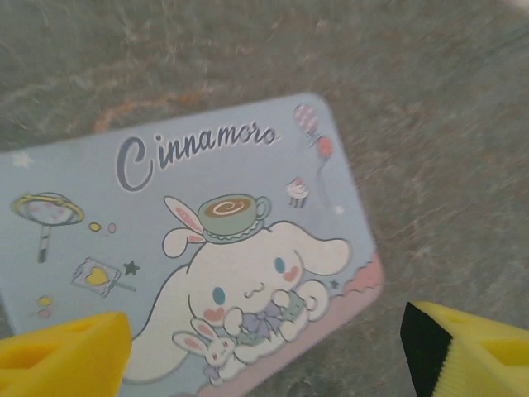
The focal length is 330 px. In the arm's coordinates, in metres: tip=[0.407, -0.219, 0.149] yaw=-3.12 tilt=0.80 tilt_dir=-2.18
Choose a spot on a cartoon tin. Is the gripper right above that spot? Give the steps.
Cartoon tin: pixel (189, 240)
Where the gripper would land: (198, 298)
Gap right in the image ≈ -0.004 m
Gap up in the image ≈ 0.025 m
Image right, in the arm's axes = (cos(yaw), sin(yaw)) = (cos(-3.12), sin(-3.12)) = (-1.000, -0.022)
Image up, in the arm's axes = (-sin(yaw), cos(yaw)) = (0.022, -1.000)
Move = gap right × image right + gap up × image up = -0.004 × (-1.000, -0.022) + 0.025 × (0.022, -1.000) = (0.005, -0.025) m
New position = tip + move = (0.407, -0.219) + (0.005, -0.025) = (0.412, -0.244) m
Length of the move = √(0.005² + (-0.025)²) = 0.025 m
Lined up (within 0.02 m)? 0.025 ≥ 0.02, so no
